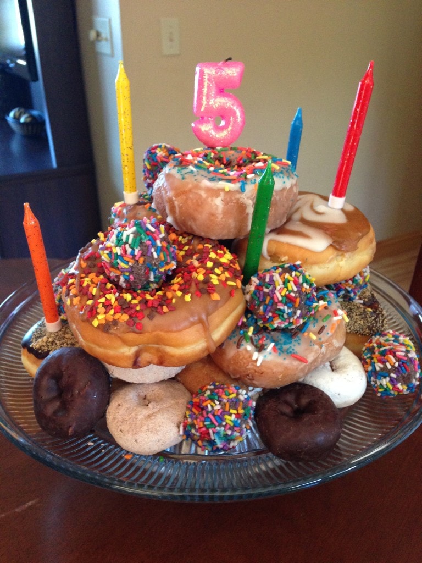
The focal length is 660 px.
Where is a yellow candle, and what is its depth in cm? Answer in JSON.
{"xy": [126, 134], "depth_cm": 38.2}
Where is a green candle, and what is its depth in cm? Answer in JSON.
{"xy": [259, 224], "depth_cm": 34.5}
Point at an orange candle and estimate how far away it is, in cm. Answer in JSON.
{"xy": [42, 270], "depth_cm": 36.4}
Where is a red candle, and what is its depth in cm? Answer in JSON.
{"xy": [351, 139], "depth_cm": 38.4}
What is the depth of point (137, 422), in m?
0.35
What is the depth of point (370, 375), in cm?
38.2
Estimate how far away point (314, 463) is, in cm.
33.8
